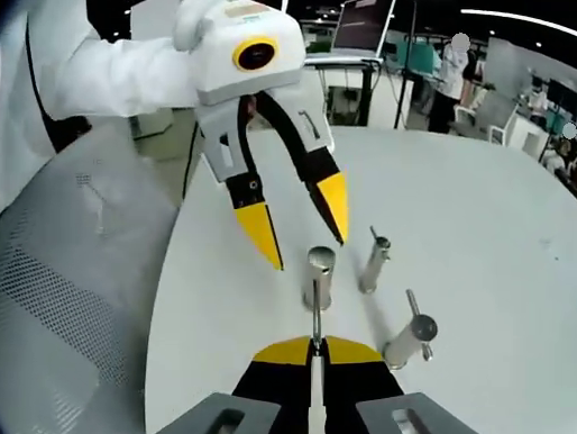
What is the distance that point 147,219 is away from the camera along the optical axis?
0.264 metres

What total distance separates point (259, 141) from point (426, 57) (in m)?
1.583

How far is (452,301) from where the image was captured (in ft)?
0.614

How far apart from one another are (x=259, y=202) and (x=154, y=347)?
6.39 inches

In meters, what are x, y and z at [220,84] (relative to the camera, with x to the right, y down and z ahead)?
(-0.044, -0.085, 0.132)

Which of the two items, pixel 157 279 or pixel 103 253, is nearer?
pixel 103 253

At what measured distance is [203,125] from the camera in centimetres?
15.2

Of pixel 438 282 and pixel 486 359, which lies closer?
pixel 486 359

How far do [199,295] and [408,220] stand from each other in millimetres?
262

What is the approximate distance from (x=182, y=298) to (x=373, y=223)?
23.3 cm

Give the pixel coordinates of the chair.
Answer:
(55,328)

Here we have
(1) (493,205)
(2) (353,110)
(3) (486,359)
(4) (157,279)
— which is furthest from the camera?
(2) (353,110)

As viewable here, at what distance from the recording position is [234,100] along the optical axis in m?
0.155

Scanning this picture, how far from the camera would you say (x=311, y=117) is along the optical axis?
0.540 ft

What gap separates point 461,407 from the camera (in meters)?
0.106

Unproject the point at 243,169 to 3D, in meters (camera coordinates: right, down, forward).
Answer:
(-0.030, -0.032, 0.153)

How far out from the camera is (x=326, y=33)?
141.18 inches

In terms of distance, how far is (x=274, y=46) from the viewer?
0.374ft
